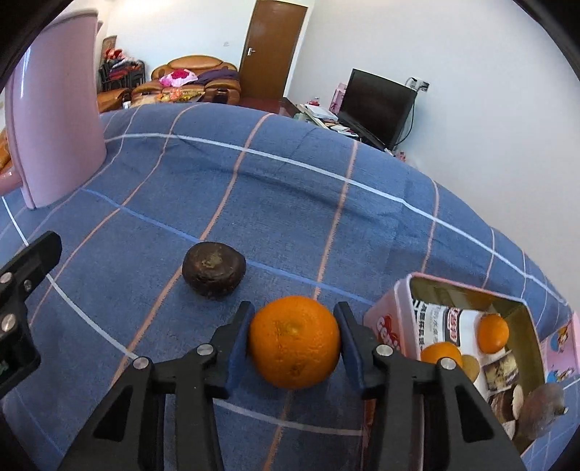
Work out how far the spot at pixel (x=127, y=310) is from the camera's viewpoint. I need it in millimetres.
It's about 104 millimetres away.

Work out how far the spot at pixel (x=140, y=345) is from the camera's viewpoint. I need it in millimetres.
It's about 95 millimetres away.

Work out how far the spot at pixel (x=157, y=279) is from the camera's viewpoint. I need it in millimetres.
It's about 124 millimetres away.

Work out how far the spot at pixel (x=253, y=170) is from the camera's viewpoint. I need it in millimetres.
It's about 173 millimetres away.

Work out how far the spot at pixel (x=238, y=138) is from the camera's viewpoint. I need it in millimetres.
It's about 175 millimetres away.

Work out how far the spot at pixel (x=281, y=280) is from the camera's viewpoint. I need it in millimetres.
It's about 147 millimetres away.

